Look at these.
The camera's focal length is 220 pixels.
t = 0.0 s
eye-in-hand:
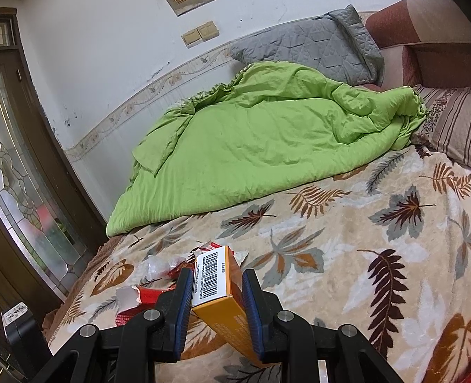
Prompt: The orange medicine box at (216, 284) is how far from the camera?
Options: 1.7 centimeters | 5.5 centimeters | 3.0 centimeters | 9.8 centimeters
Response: 9.8 centimeters

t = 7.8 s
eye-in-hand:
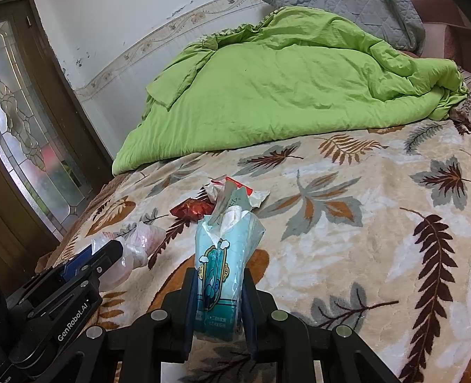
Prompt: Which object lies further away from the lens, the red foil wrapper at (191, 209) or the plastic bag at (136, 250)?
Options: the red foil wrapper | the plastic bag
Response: the red foil wrapper

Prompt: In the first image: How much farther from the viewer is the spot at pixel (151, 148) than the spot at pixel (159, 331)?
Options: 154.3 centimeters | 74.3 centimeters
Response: 74.3 centimeters

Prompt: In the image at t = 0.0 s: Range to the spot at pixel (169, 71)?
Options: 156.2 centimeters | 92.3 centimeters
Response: 92.3 centimeters

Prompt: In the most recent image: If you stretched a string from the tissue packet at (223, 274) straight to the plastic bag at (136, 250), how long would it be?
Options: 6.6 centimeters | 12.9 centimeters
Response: 12.9 centimeters

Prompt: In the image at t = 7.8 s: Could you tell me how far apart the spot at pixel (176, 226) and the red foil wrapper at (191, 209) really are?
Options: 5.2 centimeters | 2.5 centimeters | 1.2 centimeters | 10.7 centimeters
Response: 5.2 centimeters

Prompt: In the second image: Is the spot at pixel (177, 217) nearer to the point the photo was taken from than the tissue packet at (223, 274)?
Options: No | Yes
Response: No

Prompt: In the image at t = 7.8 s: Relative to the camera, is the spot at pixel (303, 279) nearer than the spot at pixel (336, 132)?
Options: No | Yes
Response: Yes

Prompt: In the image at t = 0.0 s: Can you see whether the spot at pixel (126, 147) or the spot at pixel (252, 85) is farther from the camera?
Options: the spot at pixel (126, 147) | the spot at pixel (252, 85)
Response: the spot at pixel (126, 147)

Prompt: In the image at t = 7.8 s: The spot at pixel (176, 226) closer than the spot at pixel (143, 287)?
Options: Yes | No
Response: No

